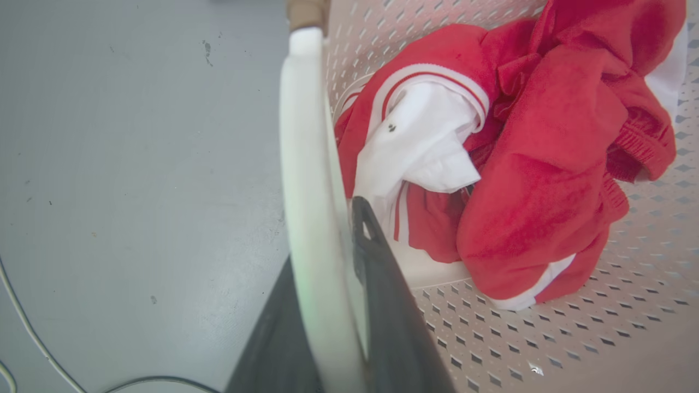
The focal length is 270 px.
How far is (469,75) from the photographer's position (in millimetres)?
167

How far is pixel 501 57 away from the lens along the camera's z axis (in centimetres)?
17.6

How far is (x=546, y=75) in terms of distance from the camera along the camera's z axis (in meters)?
0.155

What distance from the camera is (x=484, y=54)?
17.6 centimetres

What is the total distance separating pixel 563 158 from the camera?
0.154m

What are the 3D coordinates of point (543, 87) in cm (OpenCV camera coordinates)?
(11.7, -6.1, 15.6)

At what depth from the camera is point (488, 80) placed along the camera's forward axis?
6.89 inches

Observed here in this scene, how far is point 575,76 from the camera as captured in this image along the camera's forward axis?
14.7cm

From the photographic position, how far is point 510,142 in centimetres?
16.5

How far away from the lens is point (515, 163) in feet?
0.547

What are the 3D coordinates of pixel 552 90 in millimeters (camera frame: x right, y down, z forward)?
(121, -58, 153)

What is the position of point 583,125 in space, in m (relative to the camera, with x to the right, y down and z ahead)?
(0.136, -0.036, 0.148)
